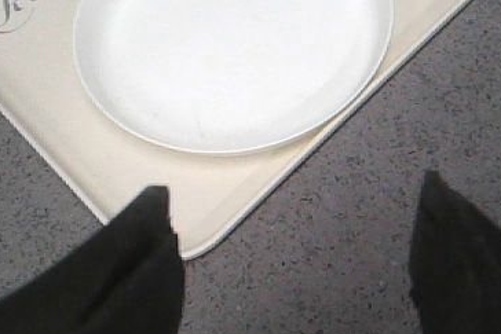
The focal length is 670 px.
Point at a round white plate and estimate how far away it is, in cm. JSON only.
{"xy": [236, 24], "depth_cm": 40.3}
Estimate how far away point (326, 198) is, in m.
0.342
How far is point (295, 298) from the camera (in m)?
0.316
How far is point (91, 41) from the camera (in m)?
0.392
